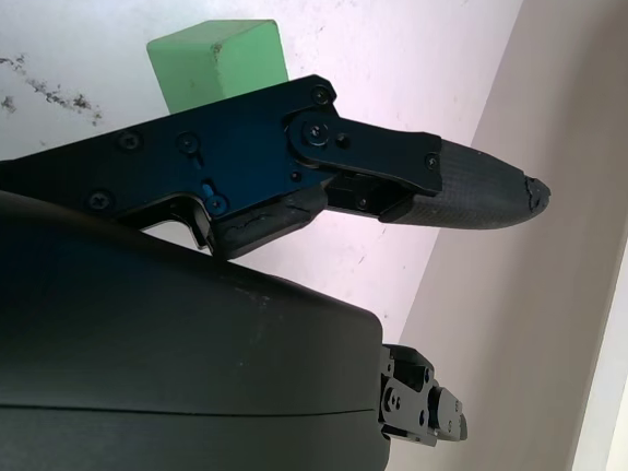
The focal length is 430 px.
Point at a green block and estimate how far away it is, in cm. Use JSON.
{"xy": [211, 61], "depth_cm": 19.5}
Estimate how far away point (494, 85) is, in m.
0.80
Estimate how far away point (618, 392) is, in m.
0.58
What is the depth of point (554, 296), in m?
0.75
